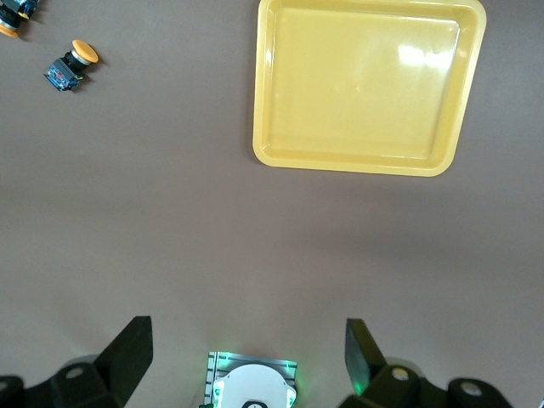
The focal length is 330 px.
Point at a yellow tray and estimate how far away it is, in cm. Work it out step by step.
Position in the image: (365, 85)
Edge pixels: (255, 79), (470, 89)
Size in pixels = sqrt((470 - 255)**2 + (89 - 79)**2) = 215 px
Real size ~ 33.7 cm
Depth = focal length * real size / size in pixels = 330 * 33.7 / 215 = 51.7 cm
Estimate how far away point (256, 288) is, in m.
0.662
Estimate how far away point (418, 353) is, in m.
0.710
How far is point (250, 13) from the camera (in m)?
0.499
